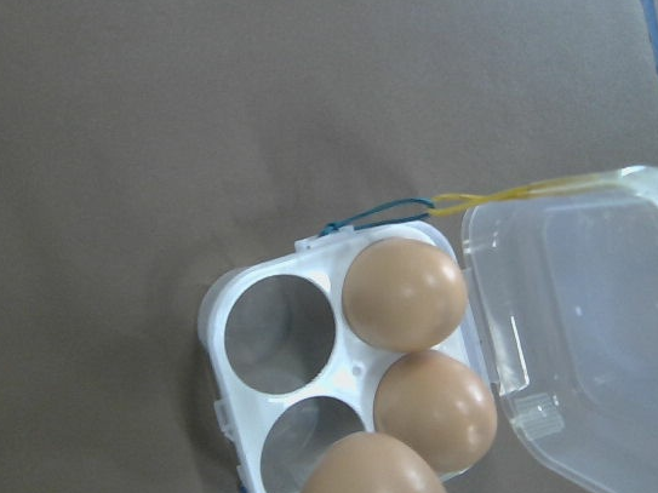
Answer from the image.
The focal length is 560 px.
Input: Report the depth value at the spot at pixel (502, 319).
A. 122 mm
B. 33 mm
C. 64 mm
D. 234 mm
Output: D
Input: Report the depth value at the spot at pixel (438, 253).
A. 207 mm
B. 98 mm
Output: A
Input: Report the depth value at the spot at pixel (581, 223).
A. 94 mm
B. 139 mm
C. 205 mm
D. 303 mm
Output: C
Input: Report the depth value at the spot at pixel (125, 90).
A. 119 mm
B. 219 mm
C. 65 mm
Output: B
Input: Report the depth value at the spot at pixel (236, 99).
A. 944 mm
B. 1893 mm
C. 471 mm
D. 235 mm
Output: D
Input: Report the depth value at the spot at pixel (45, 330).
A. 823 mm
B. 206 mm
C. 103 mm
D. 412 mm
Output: B
